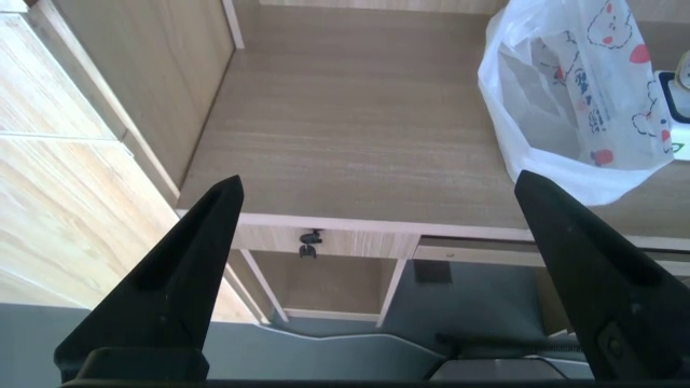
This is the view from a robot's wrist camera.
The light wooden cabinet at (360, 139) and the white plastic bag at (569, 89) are 32 cm apart.
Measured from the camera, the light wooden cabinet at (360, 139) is 50 cm away.
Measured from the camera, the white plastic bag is 52 cm away.
